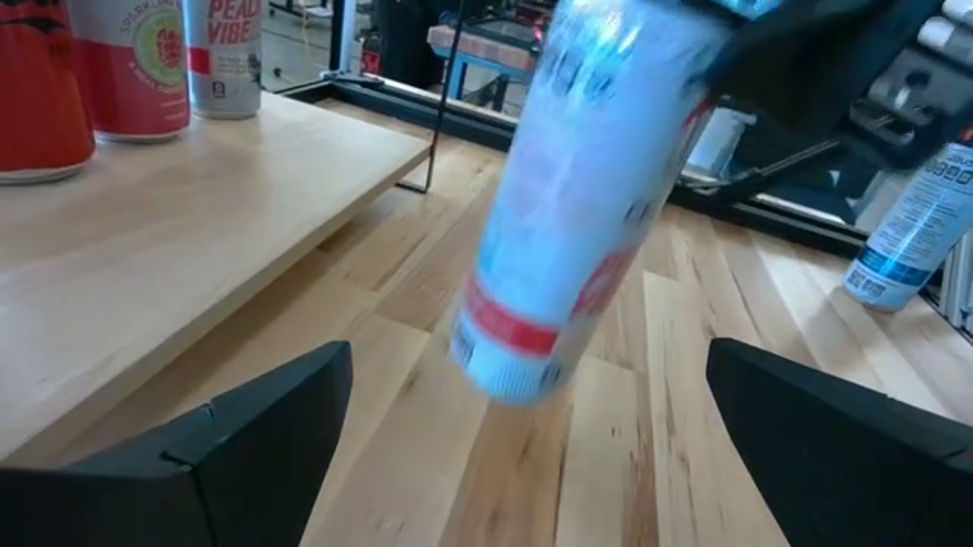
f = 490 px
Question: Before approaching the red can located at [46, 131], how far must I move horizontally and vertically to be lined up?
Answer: left 8.7 inches and up 1.7 inches

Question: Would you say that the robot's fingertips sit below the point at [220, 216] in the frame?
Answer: yes

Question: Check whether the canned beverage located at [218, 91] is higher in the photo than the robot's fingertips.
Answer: yes

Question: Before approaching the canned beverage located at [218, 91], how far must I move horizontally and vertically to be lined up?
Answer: left 8.1 inches and up 2.4 inches

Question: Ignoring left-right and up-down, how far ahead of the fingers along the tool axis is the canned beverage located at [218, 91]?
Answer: 10.9 inches

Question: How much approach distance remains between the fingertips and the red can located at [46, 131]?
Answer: 5.6 inches

